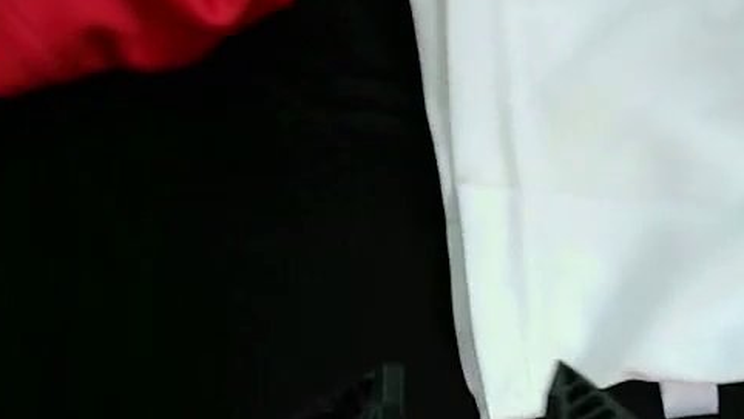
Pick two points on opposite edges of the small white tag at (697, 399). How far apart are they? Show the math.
Real size: about 1.5 cm
Endpoints: (662, 399), (718, 399)
Size in the image = 718 - 662 = 56 px
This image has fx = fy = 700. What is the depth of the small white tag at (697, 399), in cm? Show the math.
Distance = focal length * real size / size in the image = 700 * 1.5 / 56 = 18.8 cm
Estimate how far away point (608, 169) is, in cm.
19.2
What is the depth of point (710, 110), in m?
0.189
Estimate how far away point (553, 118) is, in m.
0.189
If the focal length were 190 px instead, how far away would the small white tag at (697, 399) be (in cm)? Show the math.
Distance = focal length * real size / size in the image = 190 * 1.5 / 56 = 5.1 cm
